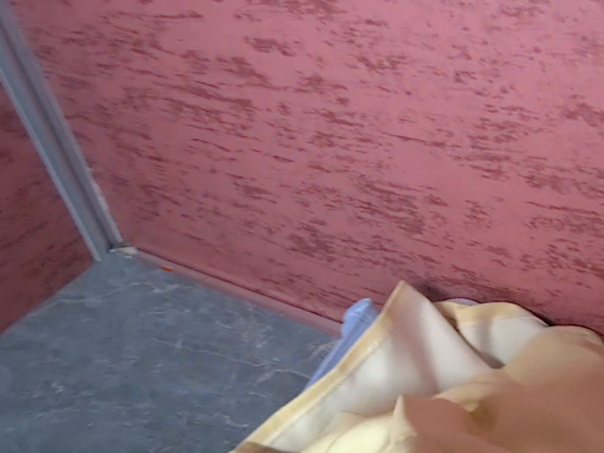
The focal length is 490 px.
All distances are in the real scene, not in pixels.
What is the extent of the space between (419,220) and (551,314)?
0.520 feet

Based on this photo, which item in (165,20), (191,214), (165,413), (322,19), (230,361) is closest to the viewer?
(322,19)

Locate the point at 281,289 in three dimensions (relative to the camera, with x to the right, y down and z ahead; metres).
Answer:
(-0.022, 0.083, 0.723)

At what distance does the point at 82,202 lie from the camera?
2.839 feet

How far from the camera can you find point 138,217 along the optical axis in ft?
2.751

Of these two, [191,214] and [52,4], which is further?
[191,214]

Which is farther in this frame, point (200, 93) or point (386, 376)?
point (200, 93)

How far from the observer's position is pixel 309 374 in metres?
0.606

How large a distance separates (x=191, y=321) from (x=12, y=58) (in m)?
0.399

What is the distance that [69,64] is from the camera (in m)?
0.704

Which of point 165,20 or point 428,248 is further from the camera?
point 165,20

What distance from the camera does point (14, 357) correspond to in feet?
2.413

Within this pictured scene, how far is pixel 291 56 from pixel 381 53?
9.8cm

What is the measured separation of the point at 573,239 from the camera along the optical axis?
391mm

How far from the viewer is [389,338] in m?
0.438

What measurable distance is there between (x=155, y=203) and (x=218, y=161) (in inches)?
7.59

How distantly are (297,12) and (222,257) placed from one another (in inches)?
15.95

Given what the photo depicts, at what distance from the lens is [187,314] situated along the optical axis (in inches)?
28.82

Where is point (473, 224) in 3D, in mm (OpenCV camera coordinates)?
(165, -2, 448)

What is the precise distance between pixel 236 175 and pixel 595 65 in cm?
42.2

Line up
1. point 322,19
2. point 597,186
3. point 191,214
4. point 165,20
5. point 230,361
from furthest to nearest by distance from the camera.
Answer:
point 191,214 → point 230,361 → point 165,20 → point 322,19 → point 597,186

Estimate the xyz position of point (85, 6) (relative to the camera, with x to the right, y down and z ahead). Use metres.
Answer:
(-0.233, -0.231, 0.615)

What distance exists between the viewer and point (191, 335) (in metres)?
0.697
